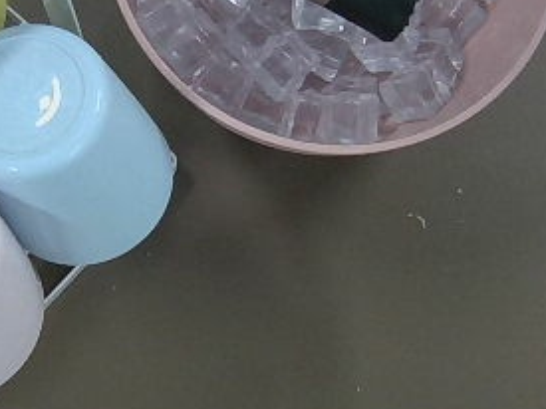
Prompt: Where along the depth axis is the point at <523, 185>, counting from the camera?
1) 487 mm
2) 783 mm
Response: 1)

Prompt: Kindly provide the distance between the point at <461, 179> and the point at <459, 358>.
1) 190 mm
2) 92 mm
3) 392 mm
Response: 2)

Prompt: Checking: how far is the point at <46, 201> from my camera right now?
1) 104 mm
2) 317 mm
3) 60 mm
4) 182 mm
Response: 2)

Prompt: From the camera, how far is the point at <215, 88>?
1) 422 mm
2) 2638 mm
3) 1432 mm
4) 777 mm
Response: 1)

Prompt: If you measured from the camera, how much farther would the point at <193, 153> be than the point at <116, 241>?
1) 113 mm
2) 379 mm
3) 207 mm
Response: 1)

